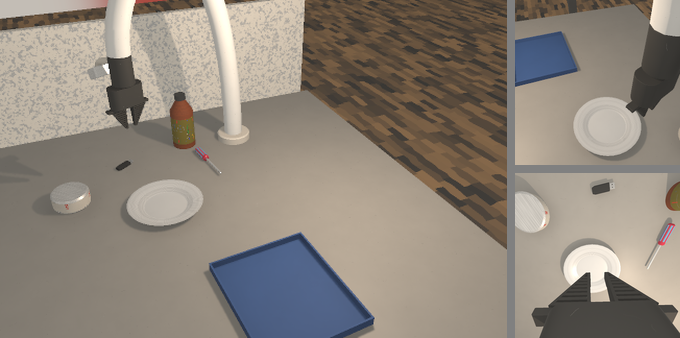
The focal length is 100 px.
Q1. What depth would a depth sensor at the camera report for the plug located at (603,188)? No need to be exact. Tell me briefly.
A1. Depth: 221 mm.

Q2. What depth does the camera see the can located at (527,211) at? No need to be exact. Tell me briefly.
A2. Somewhere near 201 mm.

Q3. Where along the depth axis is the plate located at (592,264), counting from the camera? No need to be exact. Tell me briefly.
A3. 304 mm or so.

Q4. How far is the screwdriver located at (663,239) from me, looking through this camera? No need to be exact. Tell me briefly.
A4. 280 mm from the camera.

